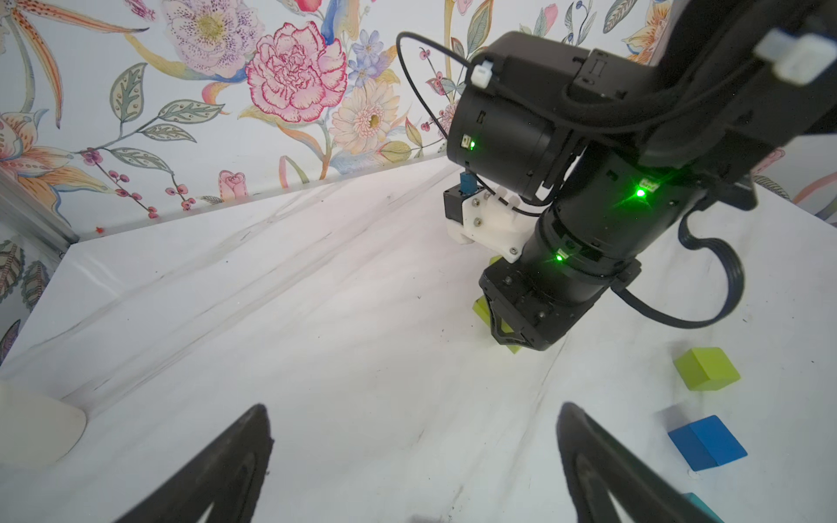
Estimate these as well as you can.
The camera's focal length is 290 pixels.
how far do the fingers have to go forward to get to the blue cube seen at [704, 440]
90 millimetres
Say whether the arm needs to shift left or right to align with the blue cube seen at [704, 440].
right
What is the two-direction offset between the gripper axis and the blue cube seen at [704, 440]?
246 millimetres right, then 153 millimetres down
